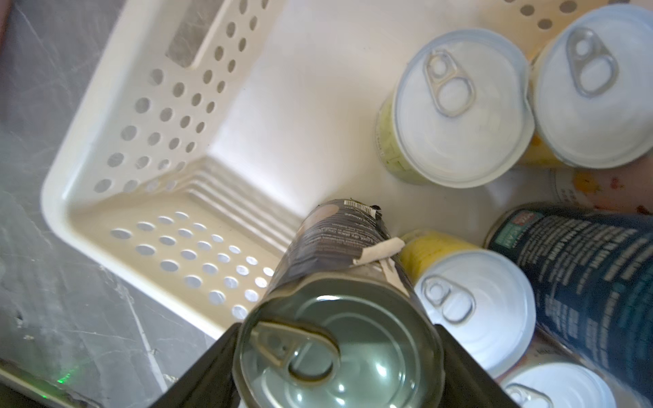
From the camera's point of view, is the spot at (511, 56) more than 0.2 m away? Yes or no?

no

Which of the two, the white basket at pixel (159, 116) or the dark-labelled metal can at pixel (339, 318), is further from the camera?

the white basket

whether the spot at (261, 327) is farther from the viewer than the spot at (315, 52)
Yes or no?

no

